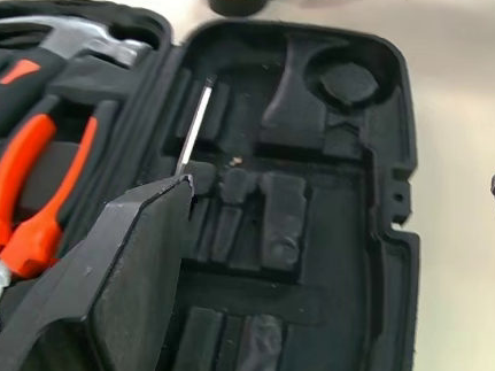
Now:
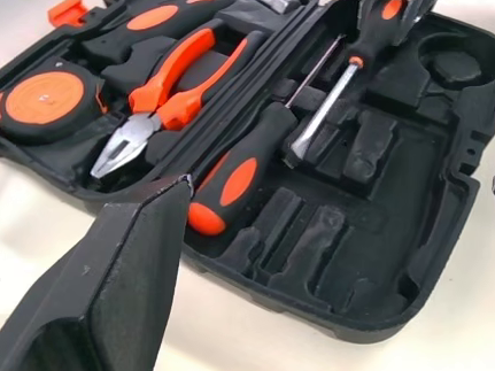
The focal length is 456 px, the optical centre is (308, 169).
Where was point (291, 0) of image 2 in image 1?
[138, 47]
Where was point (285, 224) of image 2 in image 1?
[212, 363]
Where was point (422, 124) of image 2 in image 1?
[332, 165]
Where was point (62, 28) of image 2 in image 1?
out of view
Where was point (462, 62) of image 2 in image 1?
[353, 76]
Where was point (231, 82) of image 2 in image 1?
[90, 185]
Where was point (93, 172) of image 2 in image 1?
out of view
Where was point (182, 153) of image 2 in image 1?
hidden
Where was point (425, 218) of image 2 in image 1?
[370, 290]
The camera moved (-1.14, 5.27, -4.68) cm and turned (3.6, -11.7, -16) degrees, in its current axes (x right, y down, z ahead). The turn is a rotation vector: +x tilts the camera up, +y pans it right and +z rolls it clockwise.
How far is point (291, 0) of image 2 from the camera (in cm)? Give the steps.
Same point in image 1: (138, 47)
Lens distortion: small
With the camera's turn undone = (138, 47) rotated by (-3.6, 11.7, 16) degrees = (272, 55)
Disparity in y = 55 − 0 = 55 px
Pixels from centre = 55 − 169 = -114 px
Depth = (focal length × move down − pixels from centre × move ahead) / disparity = (456 × 5.27 − (-114) × (-4.68)) / 55 = (2403.12 − 533.52) / 55 = 1869.6 / 55 = 34.0 cm
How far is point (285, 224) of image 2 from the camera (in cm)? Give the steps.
Same point in image 1: (212, 363)
Lens distortion: small
With the camera's turn undone = (212, 363) rotated by (-3.6, 11.7, 16) degrees = (251, 369)
Disparity in y = 369 − 224 = 145 px
Pixels from centre = 369 − 169 = 200 px
Depth = (focal length × move down − pixels from centre × move ahead) / disparity = (456 × 5.27 − 200 × (-4.68)) / 145 = (2403.12 − (-936)) / 145 = 3339.12 / 145 = 23.0 cm
